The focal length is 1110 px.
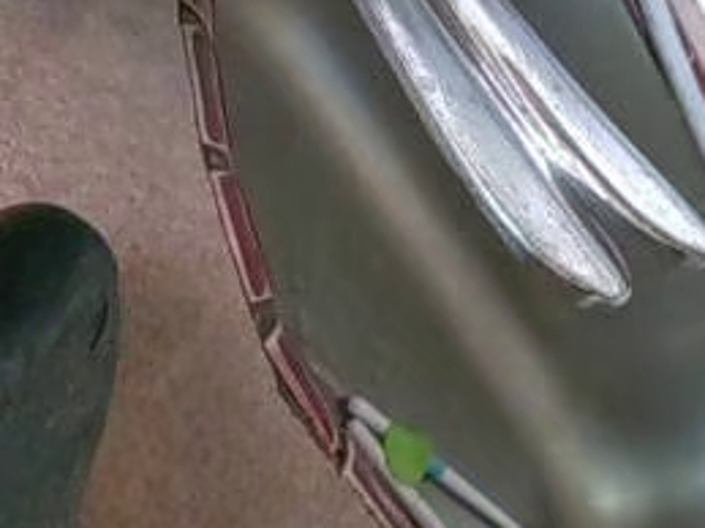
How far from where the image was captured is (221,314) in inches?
5.36

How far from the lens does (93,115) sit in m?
0.128

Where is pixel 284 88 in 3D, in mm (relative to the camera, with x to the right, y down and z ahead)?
(-28, -73, 449)

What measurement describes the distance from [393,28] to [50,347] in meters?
0.055

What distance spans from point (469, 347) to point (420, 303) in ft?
0.120

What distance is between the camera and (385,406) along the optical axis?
0.459 meters

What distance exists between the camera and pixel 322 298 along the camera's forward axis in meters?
0.443

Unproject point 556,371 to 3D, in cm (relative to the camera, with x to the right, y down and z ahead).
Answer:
(9.9, 5.2, 53.0)

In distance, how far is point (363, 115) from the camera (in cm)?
46.8

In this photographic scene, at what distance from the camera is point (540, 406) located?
535 millimetres

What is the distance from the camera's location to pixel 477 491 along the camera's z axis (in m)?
0.499

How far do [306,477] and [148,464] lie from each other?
0.028 m

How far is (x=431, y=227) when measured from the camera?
1.621 ft

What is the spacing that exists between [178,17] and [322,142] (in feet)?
1.038

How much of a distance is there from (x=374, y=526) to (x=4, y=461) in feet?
0.285

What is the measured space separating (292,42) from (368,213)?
0.084m

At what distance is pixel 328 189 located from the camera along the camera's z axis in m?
0.465

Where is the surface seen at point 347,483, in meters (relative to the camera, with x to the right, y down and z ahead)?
(-0.001, 0.029, 0.148)
